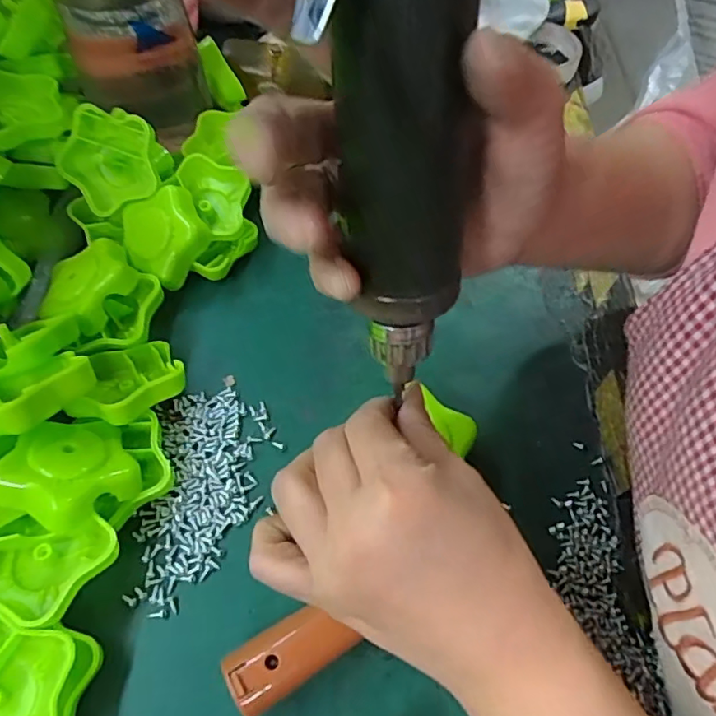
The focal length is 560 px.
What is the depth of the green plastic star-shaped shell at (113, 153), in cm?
36.9
